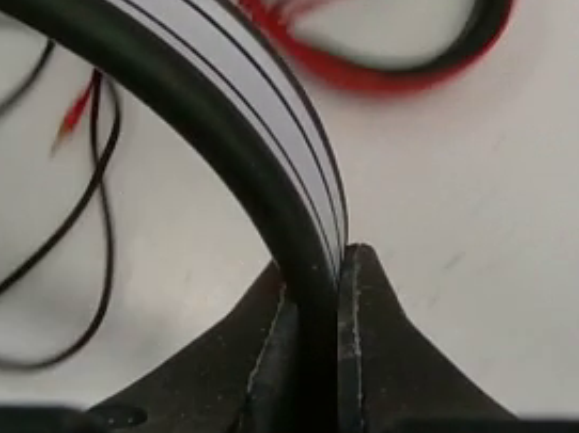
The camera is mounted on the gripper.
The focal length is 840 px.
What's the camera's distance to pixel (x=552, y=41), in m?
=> 0.518
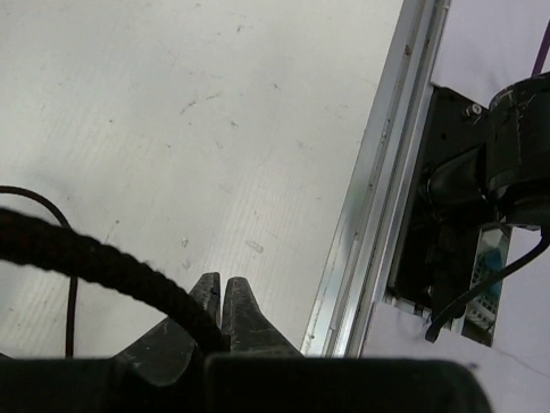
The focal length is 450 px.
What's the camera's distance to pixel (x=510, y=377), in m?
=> 0.384
